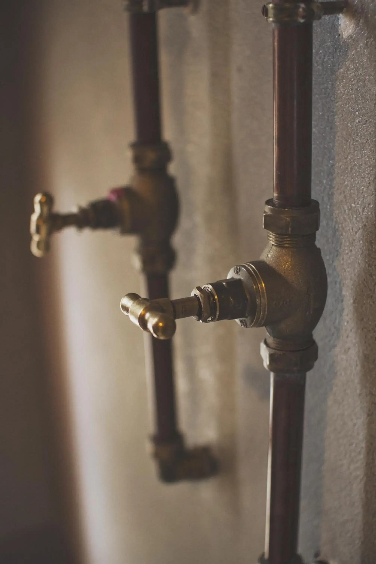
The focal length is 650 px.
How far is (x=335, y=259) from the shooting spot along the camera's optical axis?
558mm

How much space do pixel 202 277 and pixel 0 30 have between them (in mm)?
763

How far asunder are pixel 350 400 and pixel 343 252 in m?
0.13

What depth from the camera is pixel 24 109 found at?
1290 mm

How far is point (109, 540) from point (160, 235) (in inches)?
30.3

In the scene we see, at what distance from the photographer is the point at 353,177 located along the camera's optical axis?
518 mm

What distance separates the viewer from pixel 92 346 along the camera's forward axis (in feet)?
4.05

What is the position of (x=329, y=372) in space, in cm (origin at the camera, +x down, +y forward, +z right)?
(8, 60, 13)

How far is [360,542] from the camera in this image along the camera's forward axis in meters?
0.59

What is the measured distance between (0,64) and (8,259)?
1.32ft

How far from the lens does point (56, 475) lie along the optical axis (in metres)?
1.51

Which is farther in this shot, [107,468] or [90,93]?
[107,468]

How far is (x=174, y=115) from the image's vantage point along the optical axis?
0.83m

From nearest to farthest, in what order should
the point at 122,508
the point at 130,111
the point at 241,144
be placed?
the point at 241,144 → the point at 130,111 → the point at 122,508

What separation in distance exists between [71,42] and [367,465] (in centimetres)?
82

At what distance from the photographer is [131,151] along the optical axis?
78 centimetres

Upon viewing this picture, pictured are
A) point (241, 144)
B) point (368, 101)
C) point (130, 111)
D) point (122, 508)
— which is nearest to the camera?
point (368, 101)

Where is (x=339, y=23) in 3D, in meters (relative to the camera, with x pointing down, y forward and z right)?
(-0.20, 0.51, 0.12)

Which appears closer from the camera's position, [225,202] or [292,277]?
[292,277]

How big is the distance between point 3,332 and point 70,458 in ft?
1.05

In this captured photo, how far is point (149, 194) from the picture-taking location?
2.53 ft

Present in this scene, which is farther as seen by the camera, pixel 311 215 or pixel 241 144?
pixel 241 144

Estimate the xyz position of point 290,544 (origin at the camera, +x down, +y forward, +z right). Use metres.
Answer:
(0.25, 0.60, 0.10)
